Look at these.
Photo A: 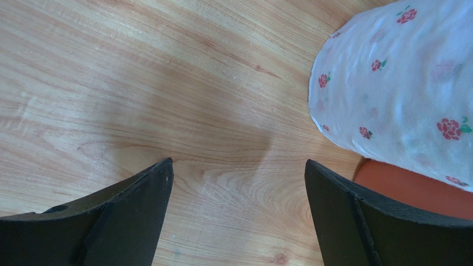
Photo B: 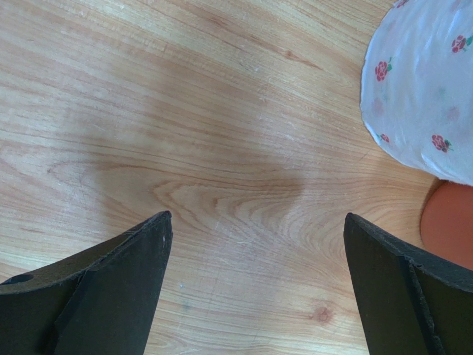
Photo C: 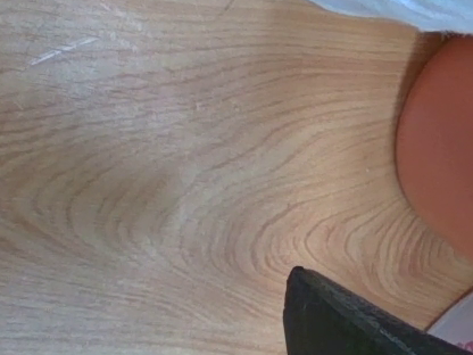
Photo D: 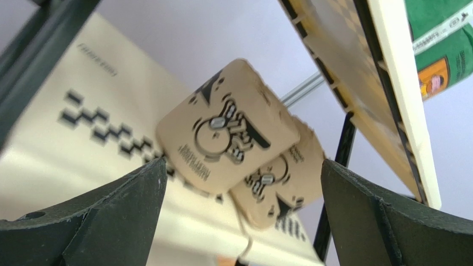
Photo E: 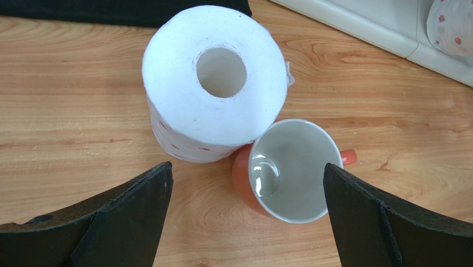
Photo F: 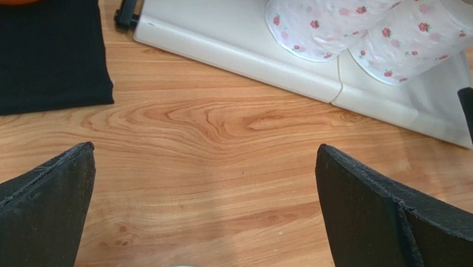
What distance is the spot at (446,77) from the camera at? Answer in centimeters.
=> 53.6
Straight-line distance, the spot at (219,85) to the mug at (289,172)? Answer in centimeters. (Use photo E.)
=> 12.6
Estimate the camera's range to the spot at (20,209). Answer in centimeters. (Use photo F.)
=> 8.6
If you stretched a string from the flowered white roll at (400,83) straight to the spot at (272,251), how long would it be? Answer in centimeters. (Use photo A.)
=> 15.6
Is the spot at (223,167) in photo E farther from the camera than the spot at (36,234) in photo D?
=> yes
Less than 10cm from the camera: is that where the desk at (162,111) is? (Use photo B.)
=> no
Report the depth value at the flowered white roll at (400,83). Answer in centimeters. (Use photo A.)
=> 11.2
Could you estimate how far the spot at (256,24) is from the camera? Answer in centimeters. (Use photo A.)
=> 15.7
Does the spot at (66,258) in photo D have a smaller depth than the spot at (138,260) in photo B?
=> yes
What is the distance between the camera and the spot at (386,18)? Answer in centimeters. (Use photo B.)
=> 15.7
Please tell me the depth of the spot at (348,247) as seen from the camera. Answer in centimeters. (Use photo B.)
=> 13.8
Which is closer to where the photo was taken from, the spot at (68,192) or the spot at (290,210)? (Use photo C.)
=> spot at (68,192)
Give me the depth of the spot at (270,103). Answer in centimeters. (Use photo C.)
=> 18.3
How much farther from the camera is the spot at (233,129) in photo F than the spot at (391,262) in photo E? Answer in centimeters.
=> 31.4
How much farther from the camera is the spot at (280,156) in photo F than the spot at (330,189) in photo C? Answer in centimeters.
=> 20.3
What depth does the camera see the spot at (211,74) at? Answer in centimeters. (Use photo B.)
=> 14.8
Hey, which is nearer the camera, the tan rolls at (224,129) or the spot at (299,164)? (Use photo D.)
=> tan rolls at (224,129)
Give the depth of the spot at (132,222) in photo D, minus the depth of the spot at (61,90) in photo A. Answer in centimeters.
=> -2.5
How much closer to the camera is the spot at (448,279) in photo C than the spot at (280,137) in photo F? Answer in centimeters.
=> 17.7
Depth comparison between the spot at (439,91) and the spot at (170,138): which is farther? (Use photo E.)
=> spot at (439,91)
